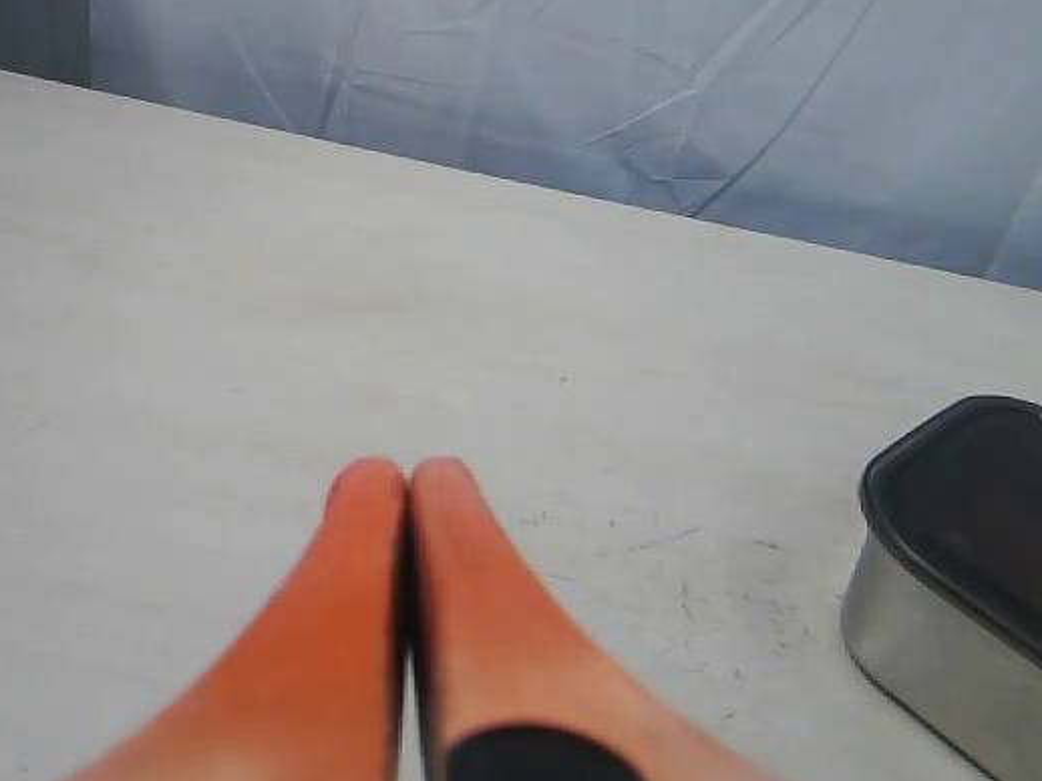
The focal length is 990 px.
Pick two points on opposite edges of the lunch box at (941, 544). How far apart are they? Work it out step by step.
Physical size ≈ 12.5 cm
Edges: (941, 411), (941, 739)
Size in pixels = 739 − 411 = 328 px
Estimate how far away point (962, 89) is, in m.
0.696
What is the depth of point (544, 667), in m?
0.074
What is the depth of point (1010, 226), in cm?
74.0
